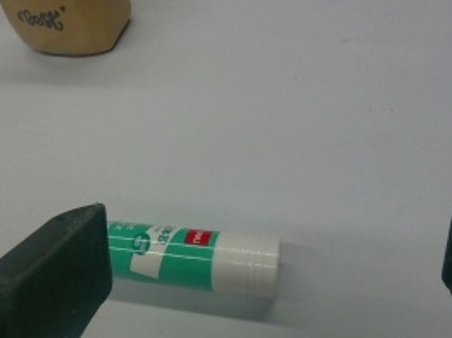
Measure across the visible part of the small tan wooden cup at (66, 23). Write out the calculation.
Real size ≈ 7.9 cm
Edges: (11, 23), (128, 23)
Size in the image = 128 - 11 = 117 px
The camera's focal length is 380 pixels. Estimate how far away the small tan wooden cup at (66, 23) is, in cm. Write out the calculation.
Distance = focal length × real size / size in the image = 380 × 7.9 / 117 = 25.7 cm
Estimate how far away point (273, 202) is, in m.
0.190
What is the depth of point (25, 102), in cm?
25.4
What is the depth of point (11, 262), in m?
0.064
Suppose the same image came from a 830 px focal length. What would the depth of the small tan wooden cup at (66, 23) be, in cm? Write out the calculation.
Distance = focal length × real size / size in the image = 830 × 7.9 / 117 = 56.0 cm
